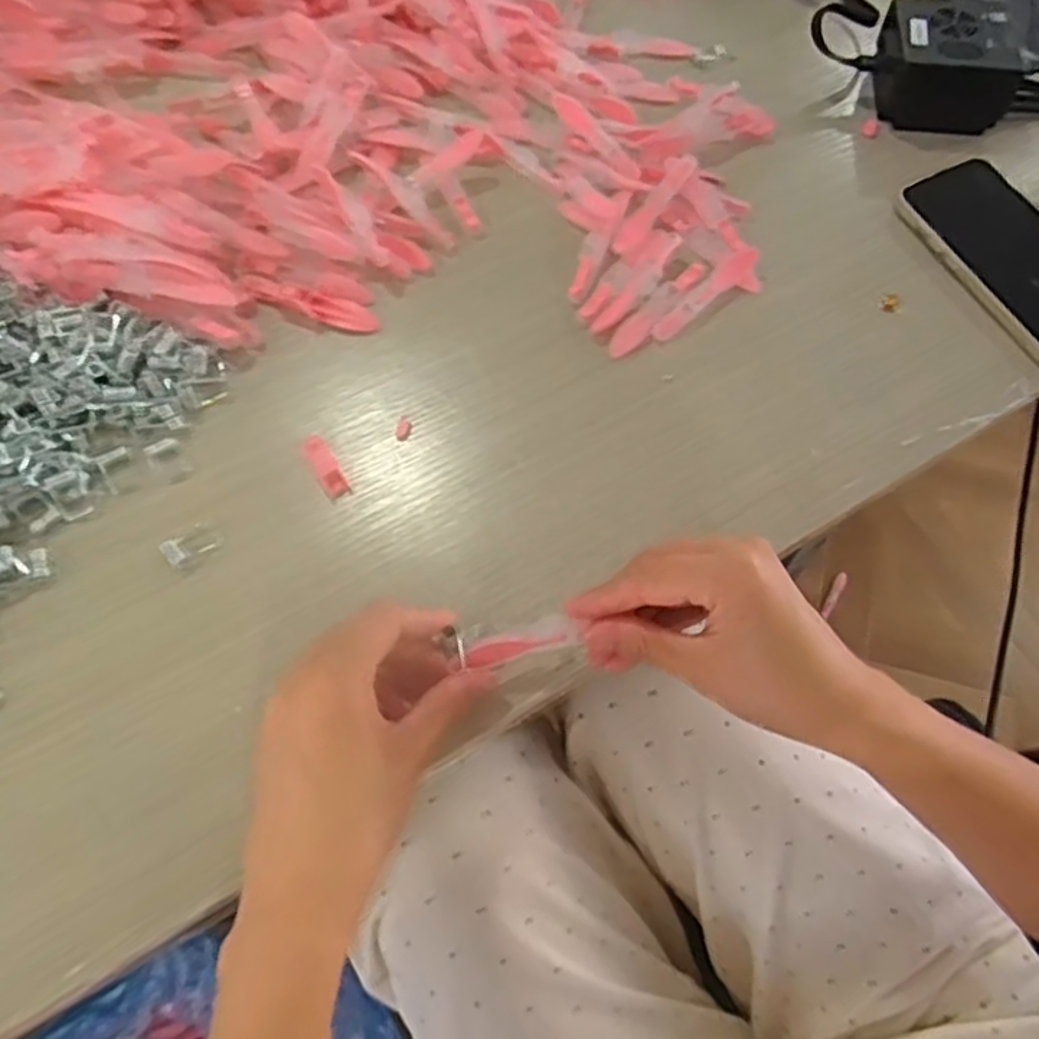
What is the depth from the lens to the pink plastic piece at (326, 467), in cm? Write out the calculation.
Opposite edges: (309, 437), (342, 497)
Physical size across the line of sight ≈ 3.4 cm
Size in the image = sqrt((342 - 309)^2 + (497 - 437)^2) = 68 px
Focal length ≈ 810 px
Depth = focal length * physical size / size in the image = 810 * 3.4 / 68 = 40.5 cm
